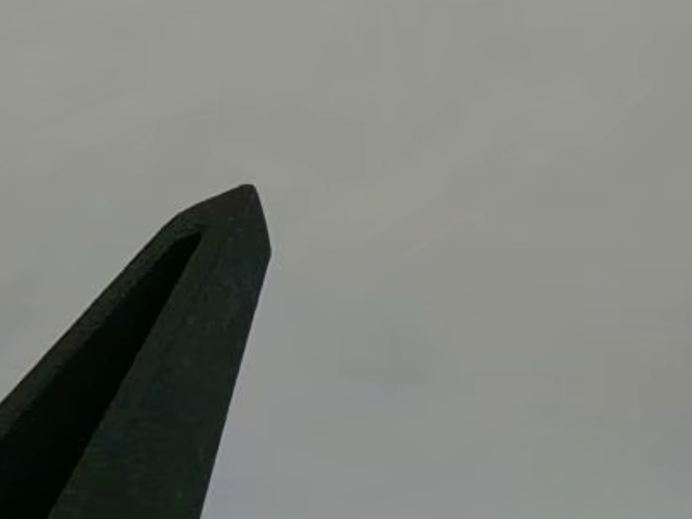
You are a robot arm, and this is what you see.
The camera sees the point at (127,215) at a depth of 51 cm.
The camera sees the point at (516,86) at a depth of 56 cm.
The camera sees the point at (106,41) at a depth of 63 cm.
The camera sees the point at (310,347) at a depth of 43 cm.
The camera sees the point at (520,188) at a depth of 50 cm.
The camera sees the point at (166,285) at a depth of 11 cm.
